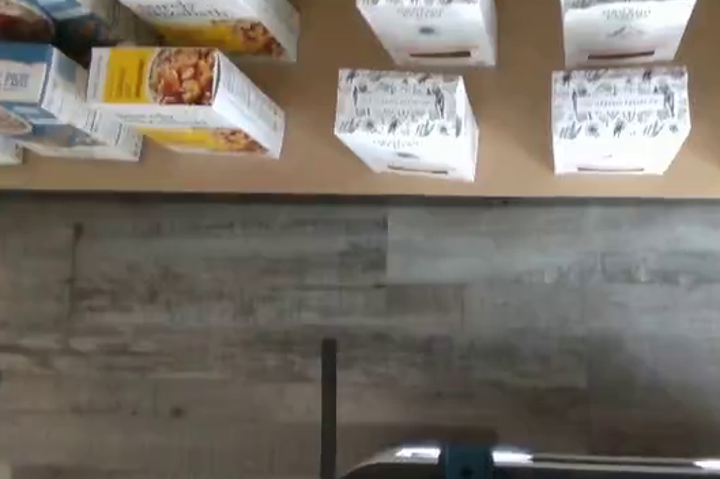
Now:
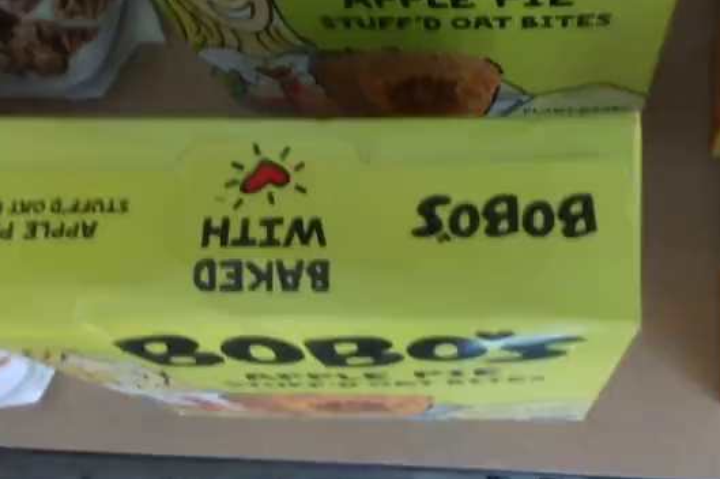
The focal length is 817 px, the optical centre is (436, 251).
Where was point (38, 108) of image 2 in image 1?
out of view
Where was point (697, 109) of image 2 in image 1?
out of view
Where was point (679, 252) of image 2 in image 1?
out of view
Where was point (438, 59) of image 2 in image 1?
out of view
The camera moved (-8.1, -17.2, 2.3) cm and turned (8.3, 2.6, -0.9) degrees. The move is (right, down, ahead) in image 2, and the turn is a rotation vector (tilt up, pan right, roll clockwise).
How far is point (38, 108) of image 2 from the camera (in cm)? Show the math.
In image 1: out of view, so can't triangulate
Depth ≈ 36.1 cm
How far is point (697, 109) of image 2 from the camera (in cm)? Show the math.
In image 1: out of view, so can't triangulate
Depth ≈ 32.8 cm
